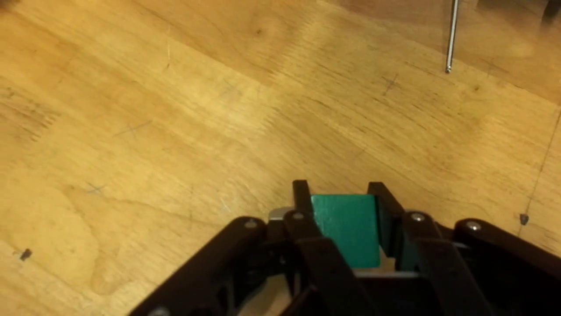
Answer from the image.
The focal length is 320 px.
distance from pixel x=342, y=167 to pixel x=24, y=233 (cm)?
17.9 cm

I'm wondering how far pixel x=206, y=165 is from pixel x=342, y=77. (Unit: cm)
10.1 cm

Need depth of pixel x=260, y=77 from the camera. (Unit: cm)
20.4 cm

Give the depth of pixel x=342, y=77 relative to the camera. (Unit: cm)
20.4 cm

